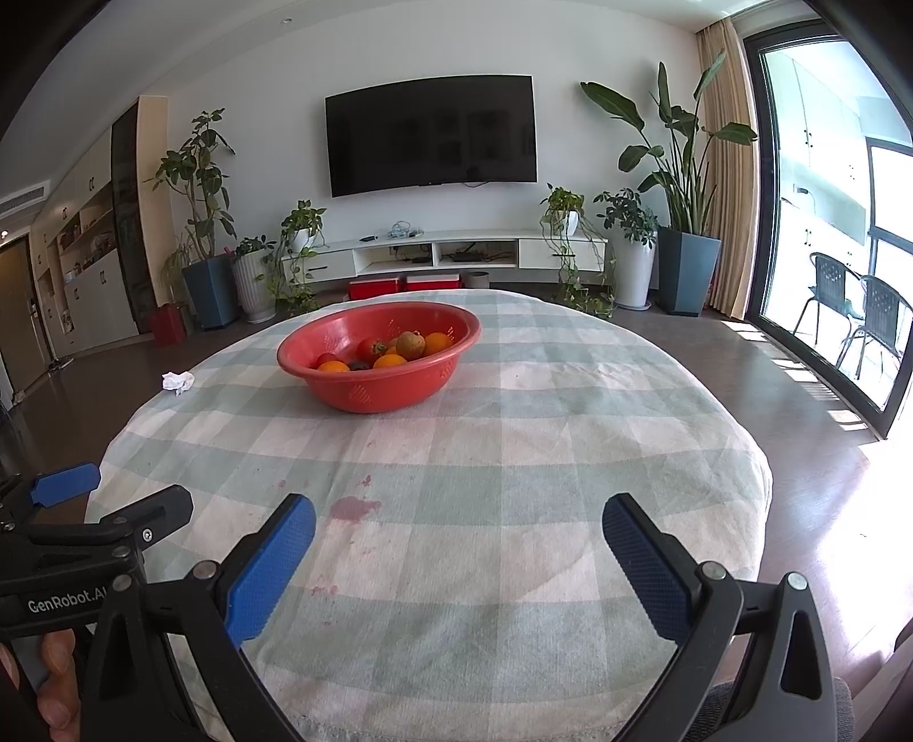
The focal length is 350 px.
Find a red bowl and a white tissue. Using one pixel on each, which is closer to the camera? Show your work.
Red bowl: pixel (378, 390), depth: about 26.7 cm
White tissue: pixel (172, 382), depth: about 34.2 cm
Depths: 26.7 < 34.2
Answer: red bowl
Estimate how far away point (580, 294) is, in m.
1.891
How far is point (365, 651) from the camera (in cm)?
12.9
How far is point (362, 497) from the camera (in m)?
0.221
